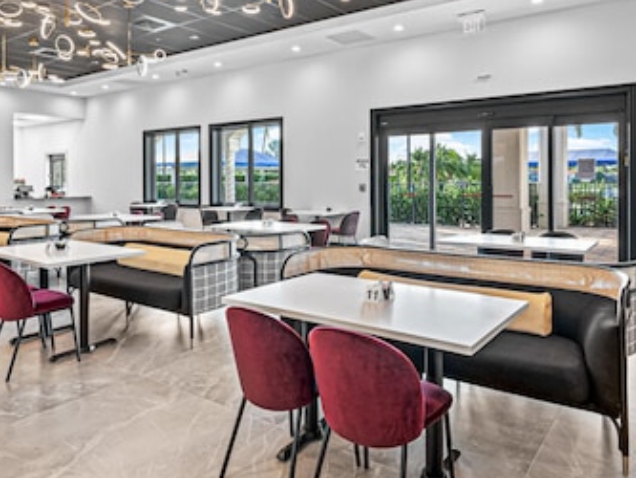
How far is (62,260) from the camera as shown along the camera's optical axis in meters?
4.05

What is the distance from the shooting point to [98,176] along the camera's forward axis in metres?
14.1

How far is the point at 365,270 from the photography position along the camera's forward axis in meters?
4.03

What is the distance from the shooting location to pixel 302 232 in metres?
6.40

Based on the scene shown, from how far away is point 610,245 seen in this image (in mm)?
7734

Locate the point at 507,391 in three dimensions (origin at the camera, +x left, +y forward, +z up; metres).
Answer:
(-1.04, 3.26, -0.82)

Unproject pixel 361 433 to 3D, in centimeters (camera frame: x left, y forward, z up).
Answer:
(-16, 224, -74)

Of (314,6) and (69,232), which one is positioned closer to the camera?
(69,232)

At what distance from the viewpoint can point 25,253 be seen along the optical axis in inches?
177

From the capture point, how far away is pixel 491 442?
3189mm

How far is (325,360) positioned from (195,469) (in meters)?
1.08

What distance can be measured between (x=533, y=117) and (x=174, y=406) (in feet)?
22.0

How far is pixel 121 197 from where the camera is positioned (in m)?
13.6

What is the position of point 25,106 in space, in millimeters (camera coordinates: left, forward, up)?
(7249, 12873, 3296)

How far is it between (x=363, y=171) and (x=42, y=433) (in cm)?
729

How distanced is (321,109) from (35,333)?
6.69 meters

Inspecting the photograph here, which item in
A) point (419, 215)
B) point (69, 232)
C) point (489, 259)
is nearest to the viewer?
point (489, 259)

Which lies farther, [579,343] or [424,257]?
[424,257]

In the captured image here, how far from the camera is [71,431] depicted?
3.15m

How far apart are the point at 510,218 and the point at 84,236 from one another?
600 centimetres

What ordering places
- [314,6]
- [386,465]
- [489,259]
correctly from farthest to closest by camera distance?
[314,6] > [489,259] > [386,465]

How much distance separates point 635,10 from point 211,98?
7812 mm

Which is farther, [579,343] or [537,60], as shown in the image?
[537,60]
